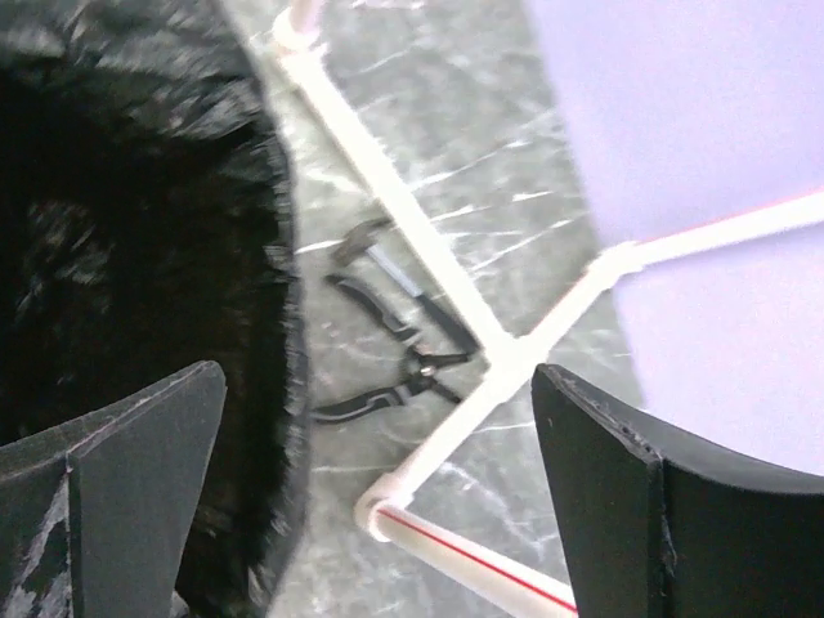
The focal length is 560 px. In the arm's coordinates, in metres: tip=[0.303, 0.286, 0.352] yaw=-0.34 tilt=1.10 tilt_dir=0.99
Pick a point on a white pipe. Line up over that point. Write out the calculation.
White pipe: pixel (519, 589)
Going straight down, the gripper lands at: (222, 396)
Offset right in the image ≈ 0.121 m
Offset up in the image ≈ -0.099 m
Image right, in the arm's axes = (cos(yaw), sin(yaw)) = (cos(-0.34), sin(-0.34)) = (0.943, -0.333)
Image up, in the arm's axes = (-sin(yaw), cos(yaw)) = (0.333, 0.943)
Move = offset right × image right + offset up × image up = 0.121 × (0.943, -0.333) + (-0.099) × (0.333, 0.943) = (0.081, -0.134) m
Goal = tip + move = (0.303, 0.286) + (0.081, -0.134) = (0.384, 0.152) m
Distance to move = √(0.081² + (-0.134)²) = 0.157 m
Already lined up (within 0.02 m)? 0.157 ≥ 0.02, so no
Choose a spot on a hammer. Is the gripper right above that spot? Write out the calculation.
Hammer: pixel (359, 241)
Going straight down, the gripper lands at: (222, 396)
Offset right in the image ≈ 0.112 m
Offset up in the image ≈ 0.139 m
Image right, in the arm's axes = (cos(yaw), sin(yaw)) = (cos(-0.34), sin(-0.34)) = (0.943, -0.333)
Image up, in the arm's axes = (-sin(yaw), cos(yaw)) = (0.333, 0.943)
Move = offset right × image right + offset up × image up = 0.112 × (0.943, -0.333) + 0.139 × (0.333, 0.943) = (0.152, 0.094) m
Goal = tip + move = (0.303, 0.286) + (0.152, 0.094) = (0.455, 0.380) m
Distance to move = √(0.152² + 0.094²) = 0.179 m
Lined up (within 0.02 m)? 0.179 ≥ 0.02, so no
